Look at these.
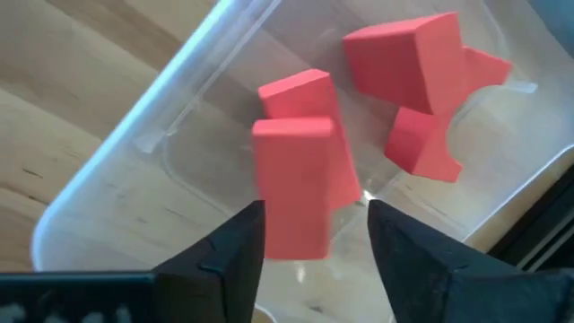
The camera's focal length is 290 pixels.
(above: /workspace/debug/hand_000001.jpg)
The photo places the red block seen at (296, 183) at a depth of 11.4 cm.
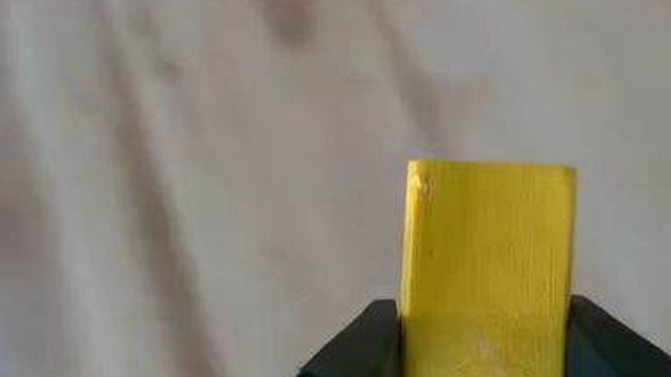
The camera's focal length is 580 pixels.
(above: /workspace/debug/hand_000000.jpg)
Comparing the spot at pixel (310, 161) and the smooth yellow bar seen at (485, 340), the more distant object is the spot at pixel (310, 161).
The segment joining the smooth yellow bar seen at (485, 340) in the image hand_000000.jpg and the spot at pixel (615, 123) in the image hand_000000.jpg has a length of 10.6 cm.
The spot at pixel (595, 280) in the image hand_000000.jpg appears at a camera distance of 15.5 cm.
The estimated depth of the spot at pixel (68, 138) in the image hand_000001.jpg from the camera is 14.2 cm.
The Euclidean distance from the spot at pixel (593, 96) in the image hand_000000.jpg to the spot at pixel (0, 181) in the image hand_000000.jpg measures 21.0 cm.
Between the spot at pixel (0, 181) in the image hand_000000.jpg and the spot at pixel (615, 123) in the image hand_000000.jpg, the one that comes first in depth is the spot at pixel (615, 123) in the image hand_000000.jpg.
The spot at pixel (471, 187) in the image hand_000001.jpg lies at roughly 19.7 cm from the camera.
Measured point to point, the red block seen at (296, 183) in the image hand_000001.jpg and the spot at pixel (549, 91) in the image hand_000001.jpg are 17.9 cm apart.
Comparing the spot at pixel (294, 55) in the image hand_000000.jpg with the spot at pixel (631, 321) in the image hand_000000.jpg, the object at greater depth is the spot at pixel (294, 55) in the image hand_000000.jpg.
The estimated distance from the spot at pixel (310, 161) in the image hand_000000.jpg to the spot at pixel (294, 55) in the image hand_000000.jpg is 3.8 cm.
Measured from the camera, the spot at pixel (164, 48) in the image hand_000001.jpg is 13.6 cm away.
